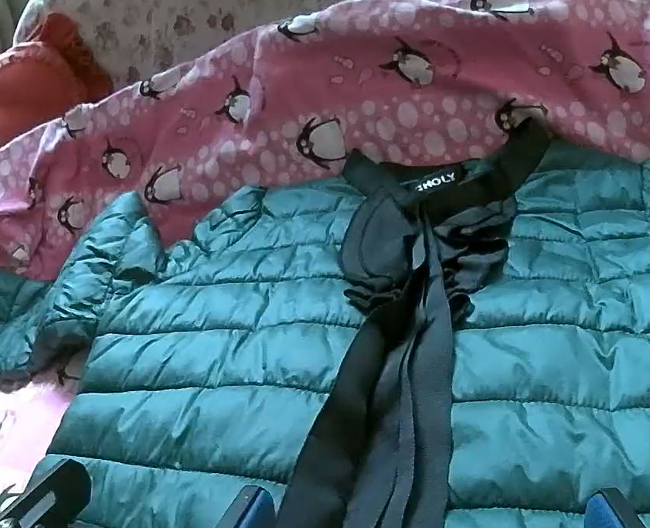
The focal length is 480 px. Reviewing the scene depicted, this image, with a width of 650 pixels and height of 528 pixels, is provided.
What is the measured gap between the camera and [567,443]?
0.489 ft

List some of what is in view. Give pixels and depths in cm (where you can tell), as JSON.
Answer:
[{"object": "dark green quilted puffer jacket", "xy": [610, 377], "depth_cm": 17.1}, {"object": "black zip band", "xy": [386, 439]}]

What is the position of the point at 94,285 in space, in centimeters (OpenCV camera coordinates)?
(-18.1, 0.8, 34.5)

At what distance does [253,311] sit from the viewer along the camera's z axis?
11.38 inches

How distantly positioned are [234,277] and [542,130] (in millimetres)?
273

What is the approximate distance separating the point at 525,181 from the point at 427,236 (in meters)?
0.13

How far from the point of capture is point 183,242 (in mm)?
443

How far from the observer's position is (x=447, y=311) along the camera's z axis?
0.22 meters

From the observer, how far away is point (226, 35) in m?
0.51

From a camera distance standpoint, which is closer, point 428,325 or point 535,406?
point 535,406

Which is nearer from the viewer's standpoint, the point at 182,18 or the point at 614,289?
the point at 614,289

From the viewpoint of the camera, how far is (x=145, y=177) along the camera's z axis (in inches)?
20.80

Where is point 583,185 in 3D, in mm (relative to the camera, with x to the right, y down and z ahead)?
(195, -69, 330)

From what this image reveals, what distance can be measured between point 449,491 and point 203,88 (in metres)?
0.48

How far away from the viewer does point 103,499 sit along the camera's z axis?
0.20 metres

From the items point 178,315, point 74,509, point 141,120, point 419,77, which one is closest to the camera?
point 74,509

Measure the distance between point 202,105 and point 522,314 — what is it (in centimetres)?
42.3

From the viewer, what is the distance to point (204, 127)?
0.51 metres
